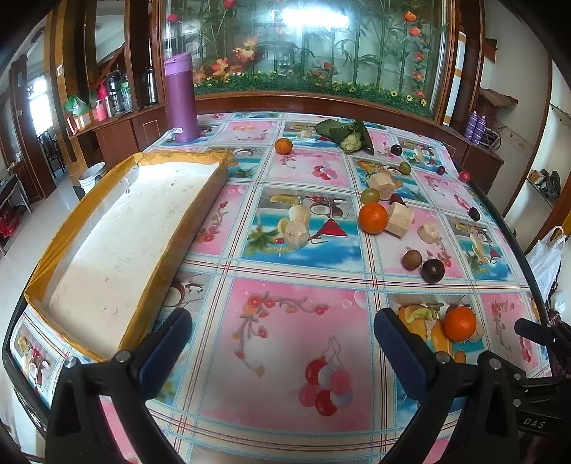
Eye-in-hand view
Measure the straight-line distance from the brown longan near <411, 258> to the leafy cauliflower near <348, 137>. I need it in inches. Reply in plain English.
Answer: The distance is about 11.3 in.
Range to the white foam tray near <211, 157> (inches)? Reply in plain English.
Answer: Somewhere near 11.3 in.
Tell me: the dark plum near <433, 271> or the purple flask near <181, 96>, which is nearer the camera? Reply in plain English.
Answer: Pretty sure it's the dark plum.
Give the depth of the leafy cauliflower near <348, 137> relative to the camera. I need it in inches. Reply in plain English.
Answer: The camera is 14.8 in from the leafy cauliflower near <348, 137>.
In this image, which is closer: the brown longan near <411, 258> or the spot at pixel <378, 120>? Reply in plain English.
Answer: The brown longan near <411, 258> is in front.
